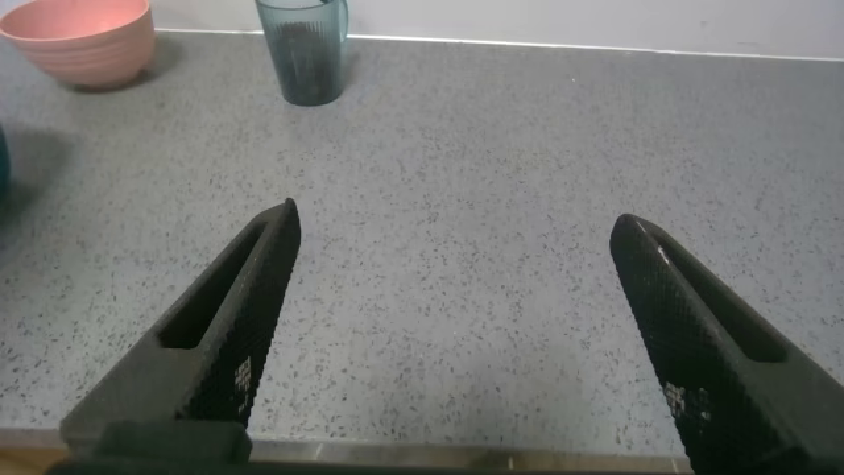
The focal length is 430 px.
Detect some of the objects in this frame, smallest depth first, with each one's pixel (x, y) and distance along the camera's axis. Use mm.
- blue plastic cup: [305, 38], 432 mm
- pink bowl: [83, 42], 440 mm

